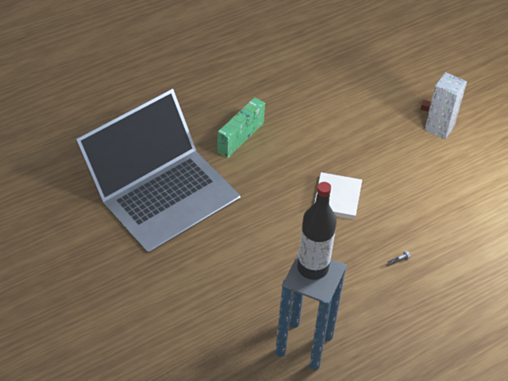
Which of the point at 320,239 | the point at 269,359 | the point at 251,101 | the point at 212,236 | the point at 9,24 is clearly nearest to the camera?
the point at 320,239

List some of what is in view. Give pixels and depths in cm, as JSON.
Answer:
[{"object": "bottle", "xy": [317, 236], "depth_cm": 237.5}]

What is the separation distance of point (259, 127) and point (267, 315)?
67.5cm

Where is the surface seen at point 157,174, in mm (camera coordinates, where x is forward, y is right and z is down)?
(3092, -281, -47)

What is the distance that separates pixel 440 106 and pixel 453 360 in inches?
31.59

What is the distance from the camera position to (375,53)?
136.61 inches

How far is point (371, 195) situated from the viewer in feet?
10.135

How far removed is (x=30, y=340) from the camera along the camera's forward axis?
2.739m

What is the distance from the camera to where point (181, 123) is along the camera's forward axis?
311.4cm

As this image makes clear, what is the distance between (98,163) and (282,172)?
54.3 centimetres

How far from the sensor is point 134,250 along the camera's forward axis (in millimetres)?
2931

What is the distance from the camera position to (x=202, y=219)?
2995mm

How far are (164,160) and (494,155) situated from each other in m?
0.997

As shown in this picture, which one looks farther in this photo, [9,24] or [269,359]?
[9,24]

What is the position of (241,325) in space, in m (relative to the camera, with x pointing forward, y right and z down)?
(2.791, -0.032, 0.356)

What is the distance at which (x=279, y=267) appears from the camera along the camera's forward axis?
2914 millimetres

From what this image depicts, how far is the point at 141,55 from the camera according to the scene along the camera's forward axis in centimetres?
341.9

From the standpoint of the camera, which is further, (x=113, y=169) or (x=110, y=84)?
(x=110, y=84)
